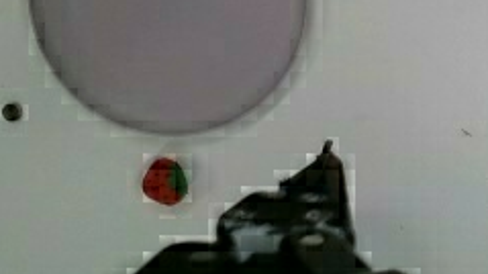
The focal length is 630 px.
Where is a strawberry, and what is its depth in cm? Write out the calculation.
Position in the image: (166, 180)
Endpoints: (141, 181), (186, 181)
Span in pixels = 186 - 141 = 45 px
Actual span ≈ 3.8 cm
Distance = focal length * actual span / span in pixels = 630 * 3.8 / 45 = 53.2 cm
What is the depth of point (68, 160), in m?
0.551
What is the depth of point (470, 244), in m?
0.551
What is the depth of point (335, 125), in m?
0.546
